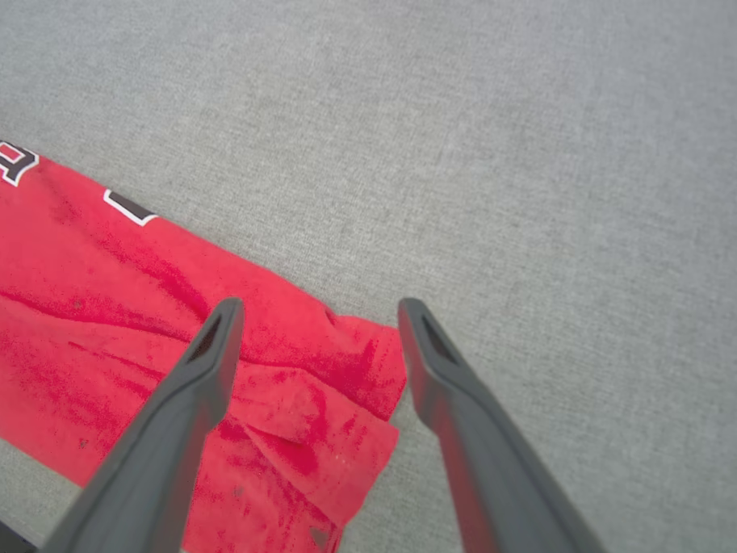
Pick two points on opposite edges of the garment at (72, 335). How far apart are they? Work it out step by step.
Actual span: about 13.0 cm
Edge pixels: (13, 443), (142, 208)
Span in the image = sqrt((142 - 13)^2 + (443 - 208)^2) = 268 px
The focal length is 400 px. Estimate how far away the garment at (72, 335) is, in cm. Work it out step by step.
Distance = focal length * actual span / span in the image = 400 * 13.0 / 268 = 19.4 cm
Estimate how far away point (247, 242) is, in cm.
20.4
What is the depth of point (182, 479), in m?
0.069
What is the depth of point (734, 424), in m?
0.157
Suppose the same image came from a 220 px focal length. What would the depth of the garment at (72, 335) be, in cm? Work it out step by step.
Distance = focal length * actual span / span in the image = 220 * 13.0 / 268 = 10.7 cm
